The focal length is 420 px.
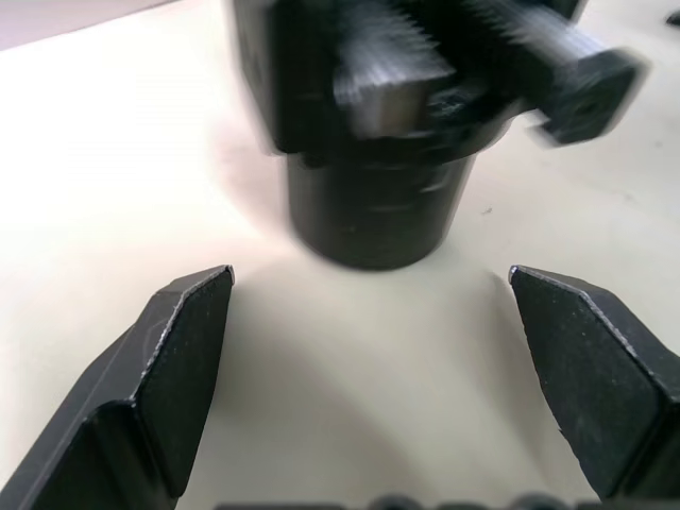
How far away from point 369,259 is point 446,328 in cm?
2.5

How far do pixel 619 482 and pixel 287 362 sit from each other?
64 millimetres

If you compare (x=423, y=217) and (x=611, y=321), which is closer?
(x=611, y=321)

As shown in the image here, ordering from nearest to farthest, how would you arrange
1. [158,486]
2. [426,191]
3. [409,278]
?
[158,486]
[426,191]
[409,278]

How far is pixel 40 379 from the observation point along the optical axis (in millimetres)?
91

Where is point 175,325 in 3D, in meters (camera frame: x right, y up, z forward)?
(-0.027, -0.012, 0.068)

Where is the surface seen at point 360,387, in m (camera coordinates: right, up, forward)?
(0.005, -0.029, 0.092)

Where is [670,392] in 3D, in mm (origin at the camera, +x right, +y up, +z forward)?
(45, -19, 56)

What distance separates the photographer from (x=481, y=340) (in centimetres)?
9.9

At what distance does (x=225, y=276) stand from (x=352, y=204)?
0.03 metres

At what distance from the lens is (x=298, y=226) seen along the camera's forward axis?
0.372 ft

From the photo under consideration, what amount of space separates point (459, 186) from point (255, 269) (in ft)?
0.18

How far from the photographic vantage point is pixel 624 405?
6.2 centimetres

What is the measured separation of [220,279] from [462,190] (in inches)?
2.99

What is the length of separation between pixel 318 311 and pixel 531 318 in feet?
0.16

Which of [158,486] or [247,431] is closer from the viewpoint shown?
[158,486]

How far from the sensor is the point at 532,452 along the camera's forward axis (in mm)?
85

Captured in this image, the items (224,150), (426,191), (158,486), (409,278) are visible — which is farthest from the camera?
(224,150)

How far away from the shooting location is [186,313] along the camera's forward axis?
0.07 m

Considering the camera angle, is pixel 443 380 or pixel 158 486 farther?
pixel 443 380

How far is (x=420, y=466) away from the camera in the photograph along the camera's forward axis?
83 mm

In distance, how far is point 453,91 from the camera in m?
0.07

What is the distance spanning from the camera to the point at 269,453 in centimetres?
8.4
